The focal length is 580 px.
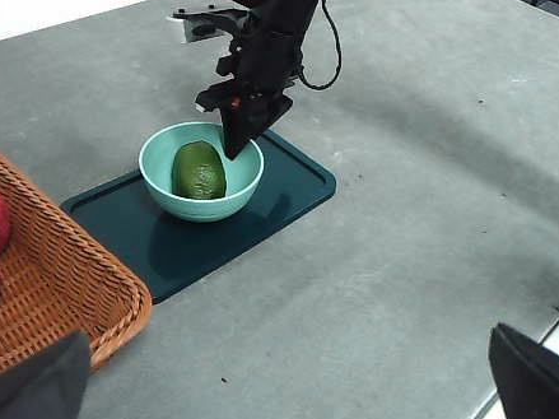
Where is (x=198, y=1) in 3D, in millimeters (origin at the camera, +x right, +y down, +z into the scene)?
(-137, -349, 973)

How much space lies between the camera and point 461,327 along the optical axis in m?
0.52

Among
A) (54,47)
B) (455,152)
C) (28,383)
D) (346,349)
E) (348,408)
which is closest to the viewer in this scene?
(28,383)

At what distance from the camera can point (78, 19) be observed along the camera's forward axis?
2.928ft

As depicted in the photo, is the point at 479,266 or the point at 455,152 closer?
the point at 479,266

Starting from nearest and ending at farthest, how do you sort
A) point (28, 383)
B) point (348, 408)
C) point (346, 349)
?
point (28, 383)
point (348, 408)
point (346, 349)

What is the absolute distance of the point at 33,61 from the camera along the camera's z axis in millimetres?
798

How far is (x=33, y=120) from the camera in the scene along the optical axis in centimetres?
70.5

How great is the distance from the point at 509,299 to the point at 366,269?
0.14m

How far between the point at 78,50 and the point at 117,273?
0.49 meters

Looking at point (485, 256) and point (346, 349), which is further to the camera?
point (485, 256)

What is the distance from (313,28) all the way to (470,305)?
561 mm

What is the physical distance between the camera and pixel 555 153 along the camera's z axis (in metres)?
0.73

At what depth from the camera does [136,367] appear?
47.4 centimetres

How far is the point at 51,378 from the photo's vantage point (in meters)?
0.11

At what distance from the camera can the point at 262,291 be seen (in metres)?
0.54

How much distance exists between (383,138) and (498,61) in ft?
0.99

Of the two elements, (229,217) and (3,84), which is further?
(3,84)

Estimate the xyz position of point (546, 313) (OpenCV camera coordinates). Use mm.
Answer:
(251, 98, 541)

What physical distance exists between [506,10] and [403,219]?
2.027 ft

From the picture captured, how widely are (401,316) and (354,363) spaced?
0.07 metres

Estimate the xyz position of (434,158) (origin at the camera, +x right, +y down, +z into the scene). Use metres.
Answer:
(0.190, -0.062, 0.703)

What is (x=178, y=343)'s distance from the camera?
494mm
